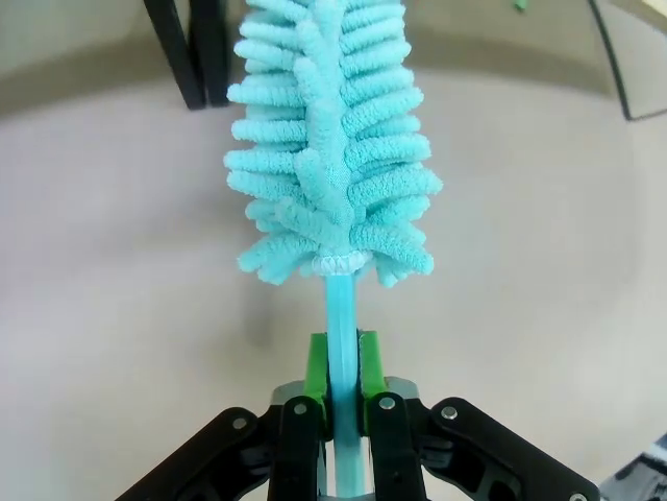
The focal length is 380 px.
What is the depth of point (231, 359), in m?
0.226
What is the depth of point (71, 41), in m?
0.187
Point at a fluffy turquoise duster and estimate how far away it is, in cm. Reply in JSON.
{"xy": [339, 182], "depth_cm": 10.5}
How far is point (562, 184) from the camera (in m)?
0.275
